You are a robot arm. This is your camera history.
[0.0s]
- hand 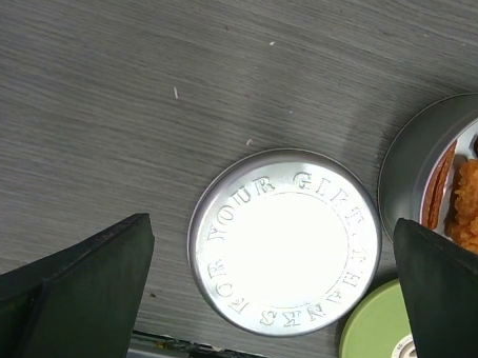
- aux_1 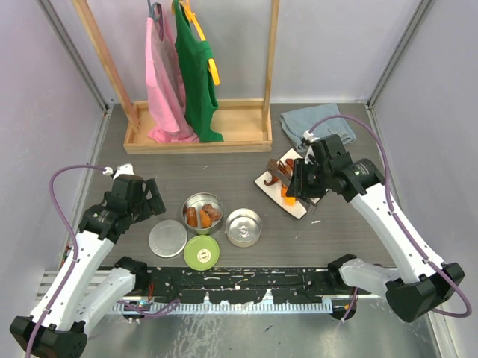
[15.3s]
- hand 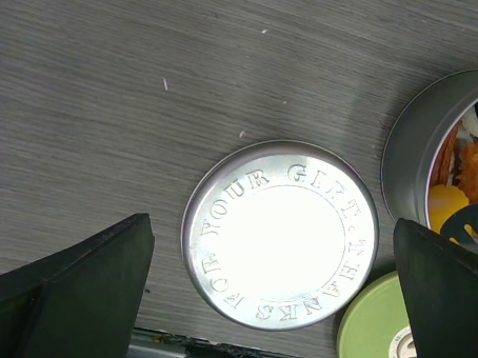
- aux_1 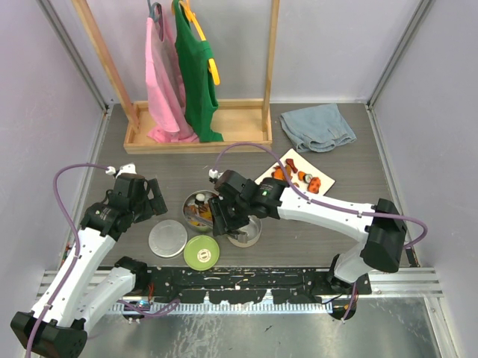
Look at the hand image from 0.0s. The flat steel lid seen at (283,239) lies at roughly 27.4 cm from the camera.
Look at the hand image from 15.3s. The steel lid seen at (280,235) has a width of 13.1 cm.
